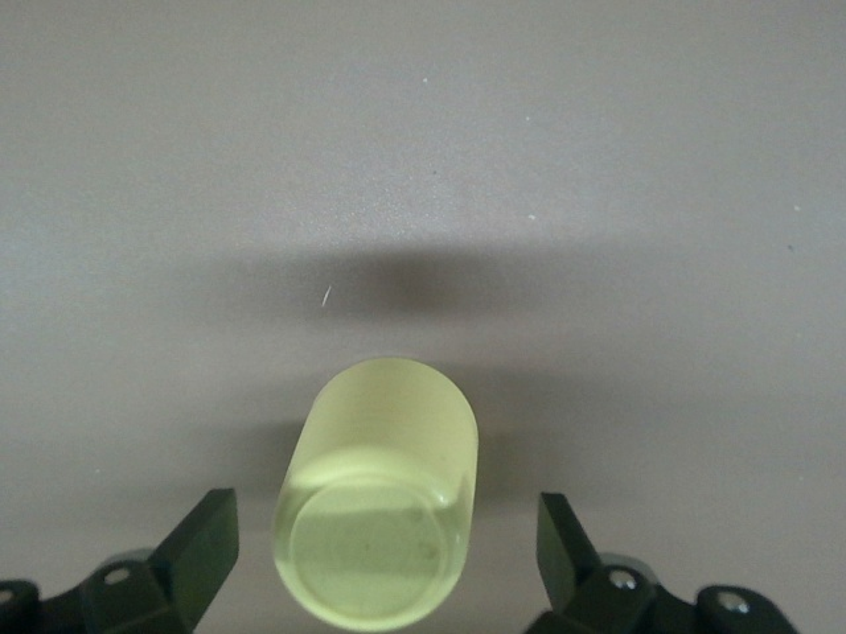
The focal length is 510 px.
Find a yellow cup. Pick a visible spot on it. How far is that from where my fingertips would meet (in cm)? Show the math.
Where the fingertips would meet: at (392, 505), depth ~ 16.4 cm
Yellow cup: at (374, 509), depth ~ 14.1 cm
Ahead = object depth - fingertip depth = 14.1 - 16.4 = -2.3 cm
Right of the fingertips ~ -0.3 cm
Down from the fingertips ~ -0.7 cm
Total distance = sqrt(ahead**2 + right**2 + down**2) = sqrt((-2.3)**2 + (-0.3)**2 + (-0.7)**2) = 2.4 cm
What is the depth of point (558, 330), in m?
0.220
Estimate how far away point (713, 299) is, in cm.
21.8
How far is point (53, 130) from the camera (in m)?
0.211
